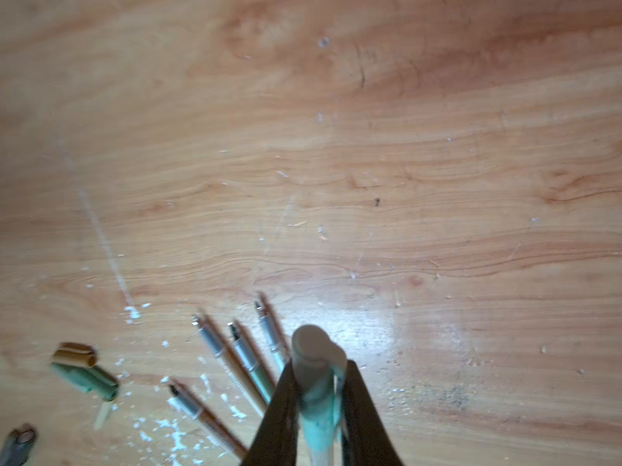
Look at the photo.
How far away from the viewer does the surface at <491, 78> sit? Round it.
15 cm
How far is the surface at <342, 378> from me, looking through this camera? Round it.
7 cm
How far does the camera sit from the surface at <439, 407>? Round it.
22 cm
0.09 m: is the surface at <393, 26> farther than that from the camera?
yes
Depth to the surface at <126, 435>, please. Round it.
35 cm
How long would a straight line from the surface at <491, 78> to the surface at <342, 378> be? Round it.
18 cm
